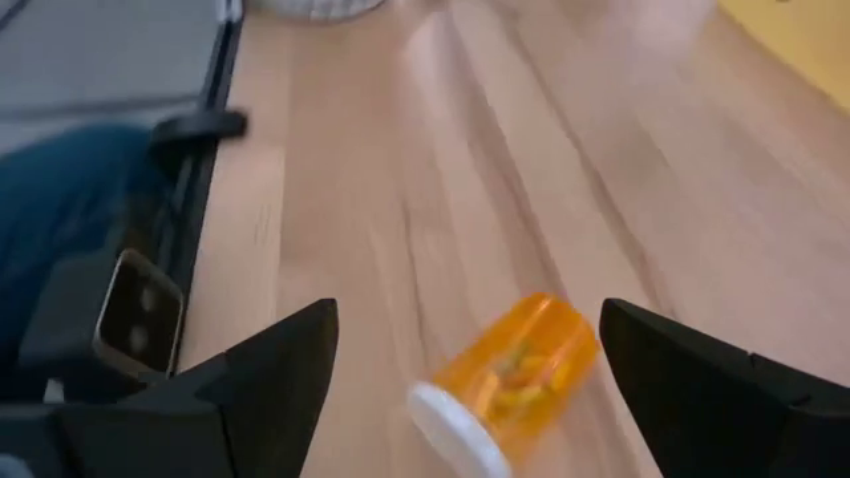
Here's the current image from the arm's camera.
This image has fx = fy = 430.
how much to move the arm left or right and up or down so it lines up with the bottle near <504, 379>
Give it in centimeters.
1.6 cm to the right, then 3.9 cm down

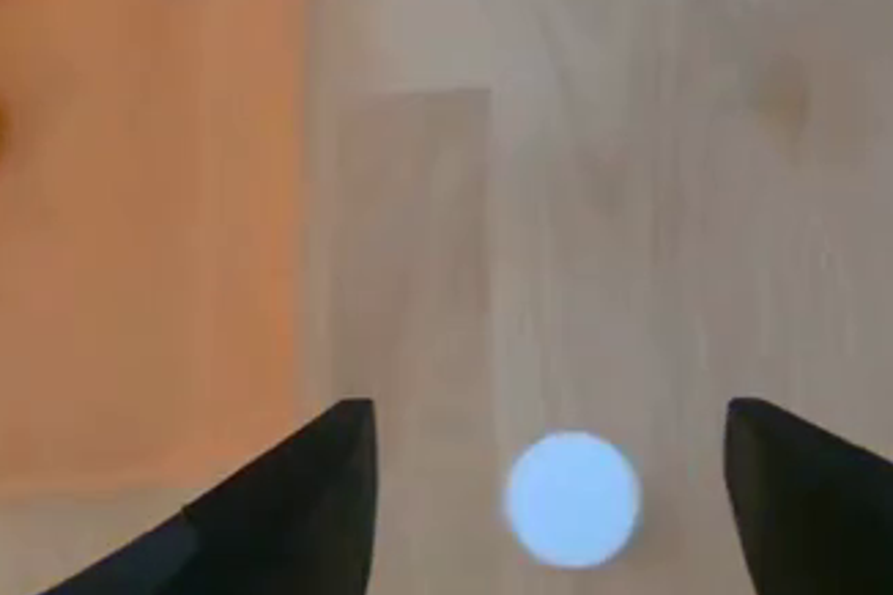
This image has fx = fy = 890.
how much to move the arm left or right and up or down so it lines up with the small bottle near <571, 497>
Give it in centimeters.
0.8 cm to the right, then 4.2 cm down

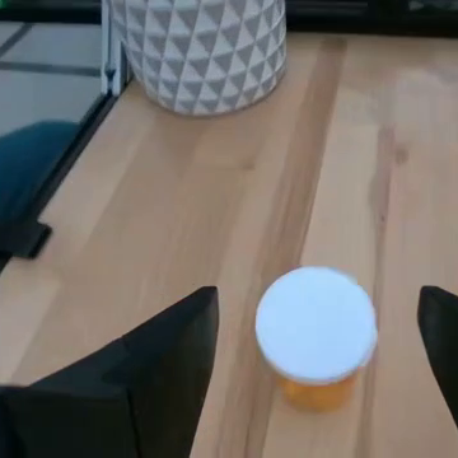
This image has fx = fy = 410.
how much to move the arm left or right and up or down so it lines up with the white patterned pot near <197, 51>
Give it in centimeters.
6.5 cm to the left, then 7.2 cm up

